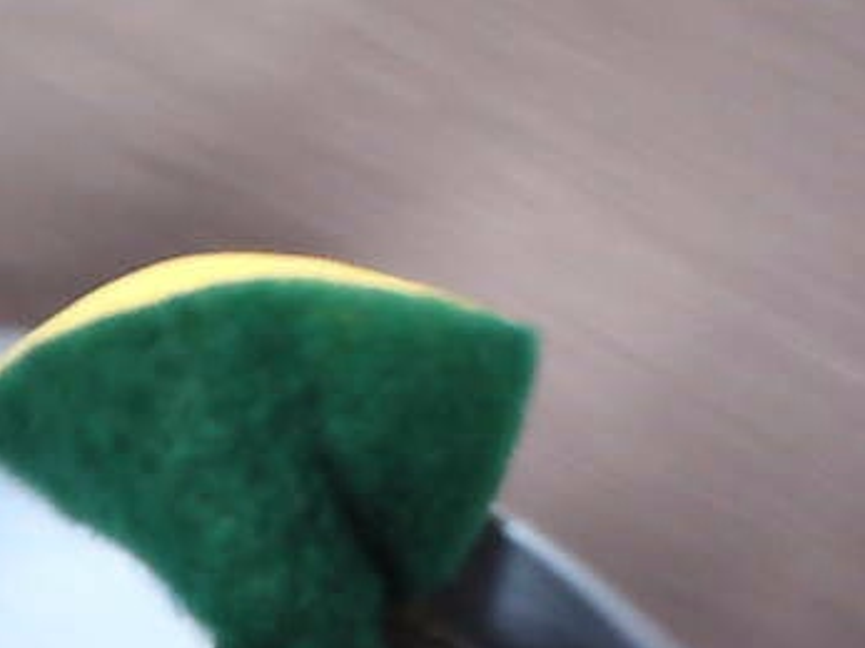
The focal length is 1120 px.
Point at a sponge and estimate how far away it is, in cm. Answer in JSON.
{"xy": [290, 429], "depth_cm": 10.6}
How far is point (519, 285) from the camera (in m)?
0.358
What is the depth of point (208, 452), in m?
0.104
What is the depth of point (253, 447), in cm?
10.4
